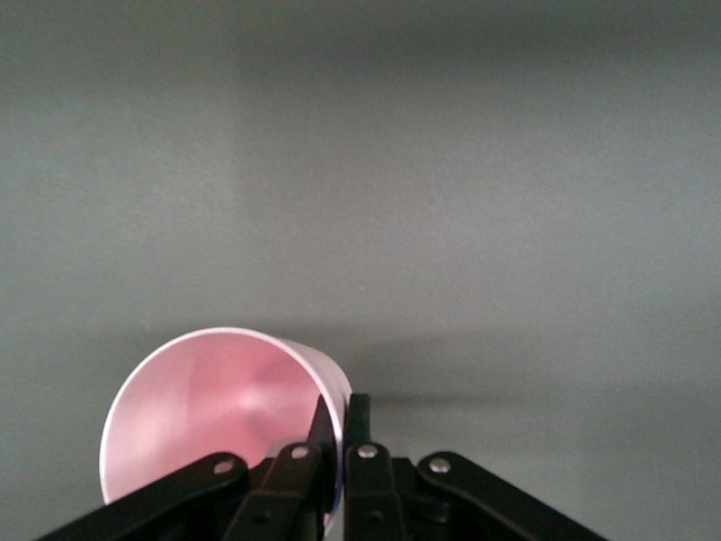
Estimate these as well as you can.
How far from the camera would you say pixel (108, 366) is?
~27.5 cm
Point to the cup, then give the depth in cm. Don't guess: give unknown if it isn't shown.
(221, 410), 20.8 cm
